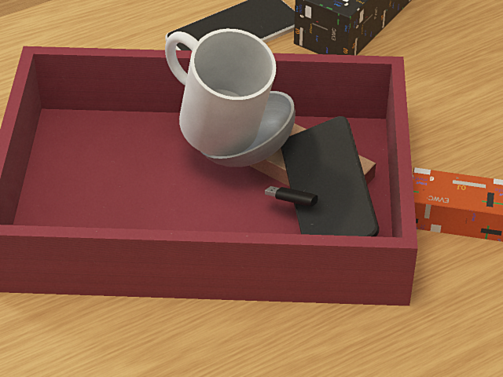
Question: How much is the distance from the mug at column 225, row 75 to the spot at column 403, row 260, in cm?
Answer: 26.2cm.

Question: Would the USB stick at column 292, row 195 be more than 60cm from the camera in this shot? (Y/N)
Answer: Y.

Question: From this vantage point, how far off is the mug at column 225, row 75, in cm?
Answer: 119.1cm.

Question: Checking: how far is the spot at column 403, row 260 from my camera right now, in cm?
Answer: 106.3cm.

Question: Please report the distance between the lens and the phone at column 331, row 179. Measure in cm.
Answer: 116.3cm.

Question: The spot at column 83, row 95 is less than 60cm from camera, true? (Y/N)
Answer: N.

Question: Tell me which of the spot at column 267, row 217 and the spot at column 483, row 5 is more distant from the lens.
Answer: The spot at column 483, row 5.

